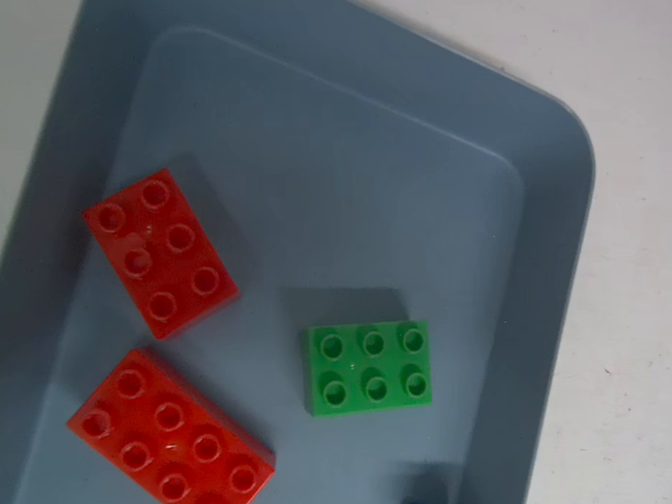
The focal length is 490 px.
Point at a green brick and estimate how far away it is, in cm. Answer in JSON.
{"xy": [366, 362], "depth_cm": 19.0}
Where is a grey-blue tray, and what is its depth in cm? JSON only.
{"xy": [385, 177], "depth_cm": 21.5}
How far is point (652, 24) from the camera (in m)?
0.255
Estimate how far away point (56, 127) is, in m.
0.149
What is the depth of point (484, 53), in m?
0.229
